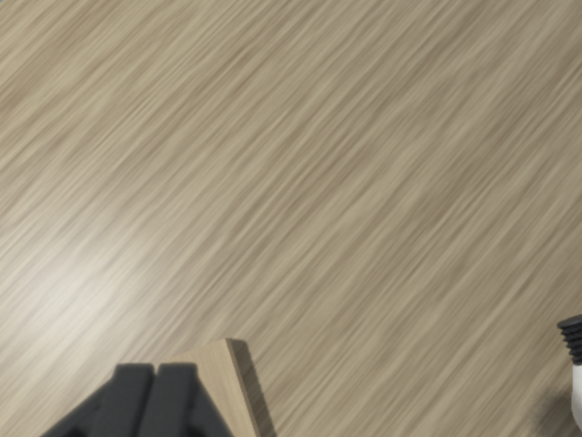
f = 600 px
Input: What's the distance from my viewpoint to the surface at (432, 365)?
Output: Around 0.256 m.
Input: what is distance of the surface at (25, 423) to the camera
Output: Around 0.257 m.
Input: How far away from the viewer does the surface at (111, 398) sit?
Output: Around 0.091 m.
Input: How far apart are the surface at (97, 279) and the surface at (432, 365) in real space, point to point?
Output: Around 0.151 m.
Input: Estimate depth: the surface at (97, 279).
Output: Around 0.267 m.
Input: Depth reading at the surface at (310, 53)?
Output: Around 0.284 m.
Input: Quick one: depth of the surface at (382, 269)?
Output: Around 0.264 m.
